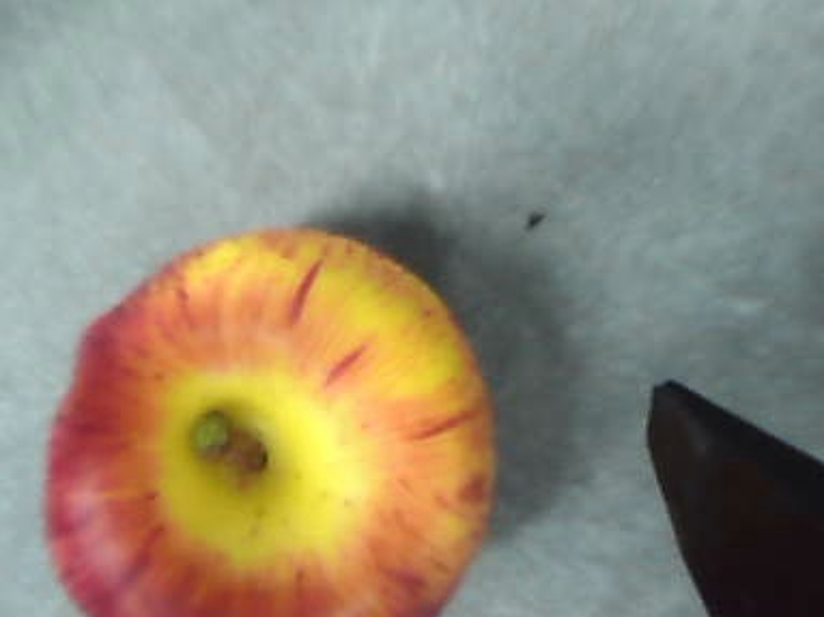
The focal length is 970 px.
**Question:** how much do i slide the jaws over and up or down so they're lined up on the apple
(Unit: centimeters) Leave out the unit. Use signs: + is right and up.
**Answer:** -0.4, -1.6

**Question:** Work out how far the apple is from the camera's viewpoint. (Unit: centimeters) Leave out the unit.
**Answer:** 13.9

